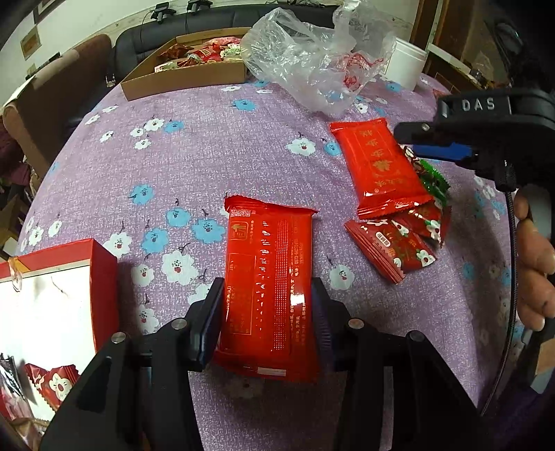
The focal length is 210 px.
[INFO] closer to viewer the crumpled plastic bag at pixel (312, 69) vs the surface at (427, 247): the surface at (427, 247)
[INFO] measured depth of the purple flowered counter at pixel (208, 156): 17.7 cm
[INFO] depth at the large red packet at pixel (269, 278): 11.0 cm
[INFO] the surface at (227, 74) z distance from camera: 23.7 cm
